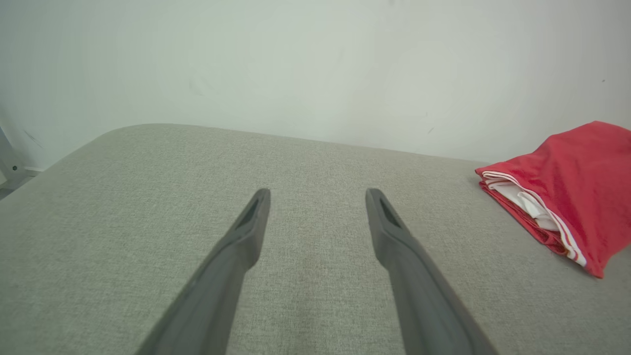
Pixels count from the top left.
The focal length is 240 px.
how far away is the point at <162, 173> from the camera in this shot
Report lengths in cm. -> About 27.6 centimeters
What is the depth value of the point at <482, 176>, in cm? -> About 34.4 centimeters
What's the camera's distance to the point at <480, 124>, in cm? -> About 57.7 centimeters
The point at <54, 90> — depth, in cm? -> About 51.5 centimeters
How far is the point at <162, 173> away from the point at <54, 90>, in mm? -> About 513 millimeters
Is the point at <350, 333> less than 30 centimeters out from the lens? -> Yes
